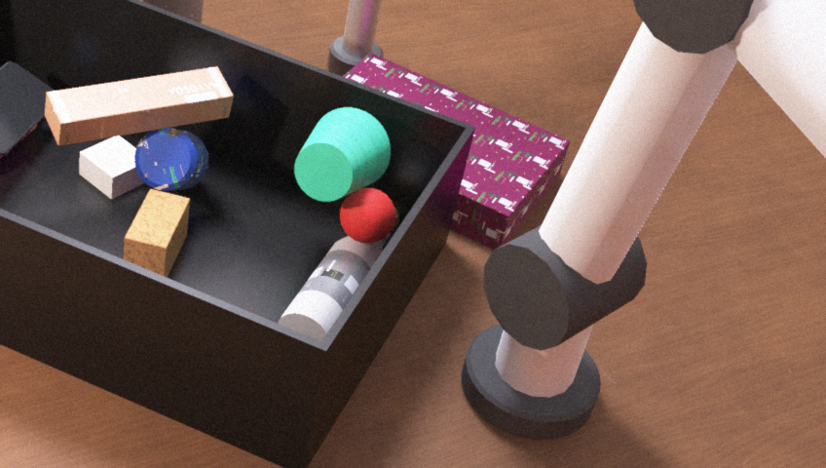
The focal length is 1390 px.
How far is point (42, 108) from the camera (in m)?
1.600
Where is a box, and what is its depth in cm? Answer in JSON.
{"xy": [158, 232], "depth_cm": 146.9}
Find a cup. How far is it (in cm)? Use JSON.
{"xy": [342, 155], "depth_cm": 143.9}
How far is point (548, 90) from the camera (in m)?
1.921
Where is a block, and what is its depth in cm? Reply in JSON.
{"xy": [110, 167], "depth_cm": 157.5}
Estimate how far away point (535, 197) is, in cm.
169.1
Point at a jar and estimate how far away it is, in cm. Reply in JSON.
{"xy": [170, 159], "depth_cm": 151.8}
